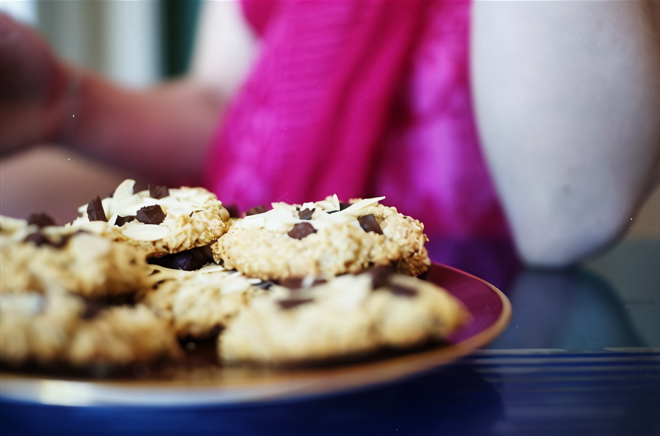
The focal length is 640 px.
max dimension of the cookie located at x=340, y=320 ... 72 millimeters
